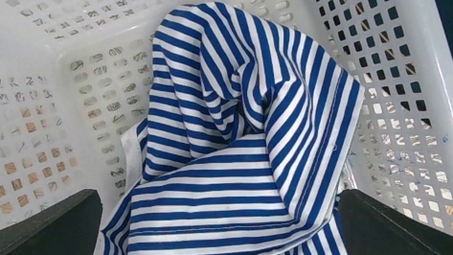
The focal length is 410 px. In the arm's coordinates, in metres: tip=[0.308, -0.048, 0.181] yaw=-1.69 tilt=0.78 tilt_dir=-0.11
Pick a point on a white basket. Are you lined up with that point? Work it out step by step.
White basket: pixel (30, 22)
Spot straight below the gripper: (225, 154)
Error right in the image: about -0.128 m
Error up in the image: about 0.085 m
Image right, in the arm's axes = (cos(yaw), sin(yaw)) = (cos(-1.69), sin(-1.69)) = (-0.119, -0.993)
Image up, in the arm's axes = (-sin(yaw), cos(yaw)) = (0.993, -0.119)
Move = error right * image right + error up * image up = -0.128 * (-0.119, -0.993) + 0.085 * (0.993, -0.119) = (0.100, 0.117) m
New position = tip + move = (0.308, -0.048) + (0.100, 0.117) = (0.408, 0.069) m
Distance to move = sqrt(0.100^2 + 0.117^2) = 0.154 m
Lined up (within 0.02 m)? 0.154 >= 0.02, so no
